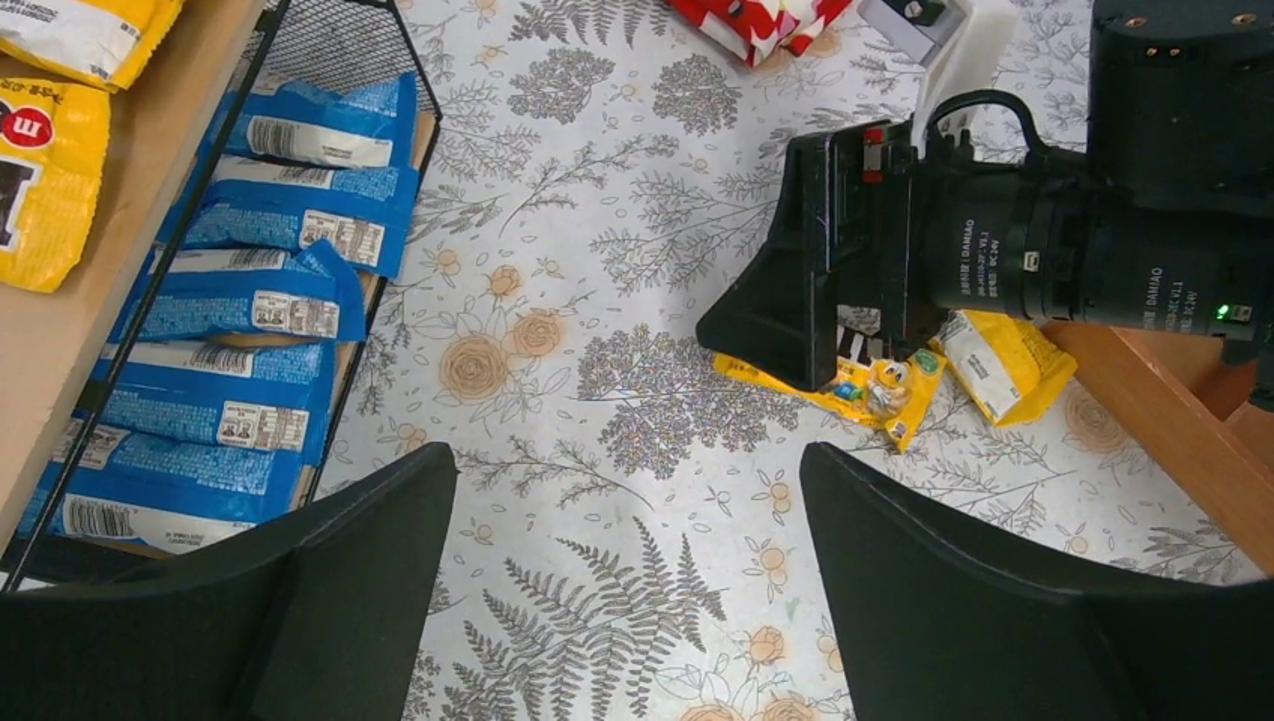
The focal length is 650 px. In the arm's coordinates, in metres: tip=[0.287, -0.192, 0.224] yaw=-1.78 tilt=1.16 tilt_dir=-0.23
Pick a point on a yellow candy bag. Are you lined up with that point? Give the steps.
Yellow candy bag: pixel (54, 113)
Where the gripper would land if it went straight down: (615, 512)
Offset right in the image: about -0.177 m
Offset up in the image: about 0.106 m
Image right, in the arm's axes = (cos(yaw), sin(yaw)) = (cos(-1.78), sin(-1.78)) = (-0.208, -0.978)
Image up, in the arm's axes = (-sin(yaw), cos(yaw)) = (0.978, -0.208)
Move = offset right * image right + offset up * image up = -0.177 * (-0.208, -0.978) + 0.106 * (0.978, -0.208) = (0.140, 0.151) m
Goal = tip + move = (0.287, -0.192) + (0.140, 0.151) = (0.427, -0.041) m
Length of the move = sqrt(0.140^2 + 0.151^2) = 0.206 m
Lined up (within 0.02 m)? 0.206 >= 0.02, so no
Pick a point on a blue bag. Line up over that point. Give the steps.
Blue bag: pixel (200, 391)
Where the gripper would land if it went straight down: (615, 512)
Offset right in the image: about -0.217 m
Offset up in the image: about 0.057 m
Image right, in the arm's axes = (cos(yaw), sin(yaw)) = (cos(-1.78), sin(-1.78)) = (-0.208, -0.978)
Image up, in the arm's axes = (-sin(yaw), cos(yaw)) = (0.978, -0.208)
Move = offset right * image right + offset up * image up = -0.217 * (-0.208, -0.978) + 0.057 * (0.978, -0.208) = (0.101, 0.200) m
Goal = tip + move = (0.287, -0.192) + (0.101, 0.200) = (0.388, 0.008) m
Length of the move = sqrt(0.101^2 + 0.200^2) = 0.224 m
Lined up before the move (within 0.02 m)? 0.224 >= 0.02, so no
